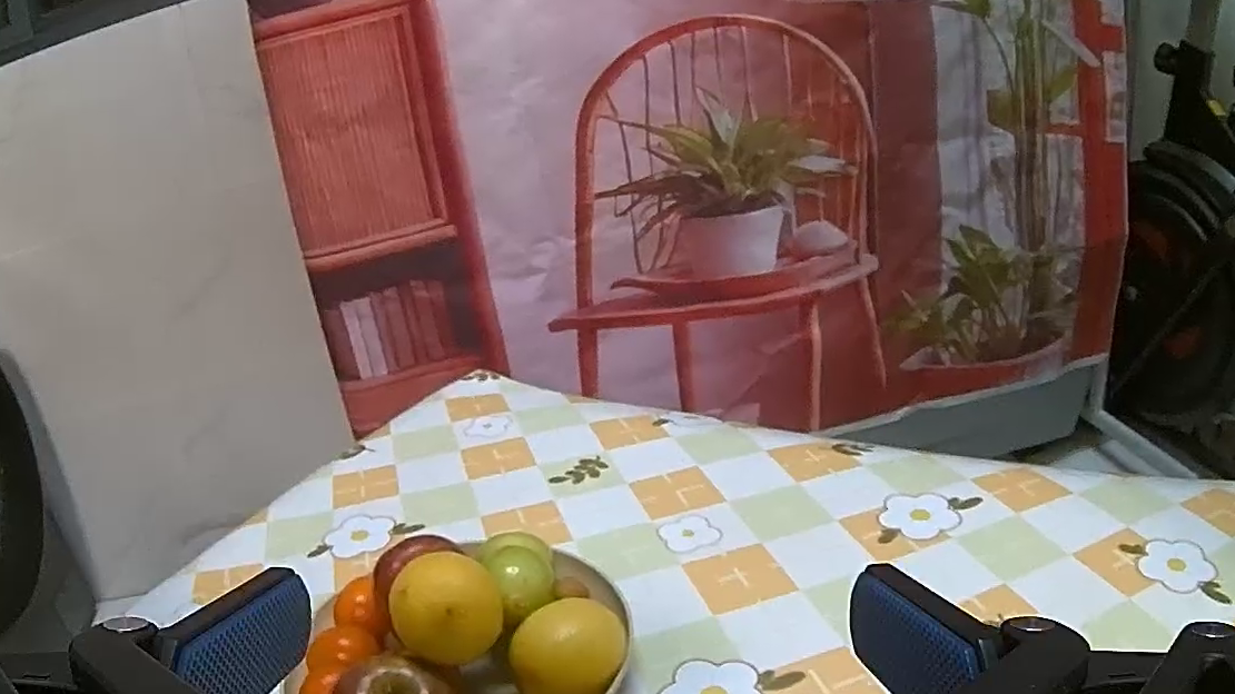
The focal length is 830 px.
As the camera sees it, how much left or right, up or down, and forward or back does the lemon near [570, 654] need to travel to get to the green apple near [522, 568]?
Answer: 25mm left; 33mm up; 43mm forward
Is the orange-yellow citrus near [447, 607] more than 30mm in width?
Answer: yes
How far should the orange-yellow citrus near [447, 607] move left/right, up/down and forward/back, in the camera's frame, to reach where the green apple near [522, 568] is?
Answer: 30mm right; 5mm up; 59mm forward
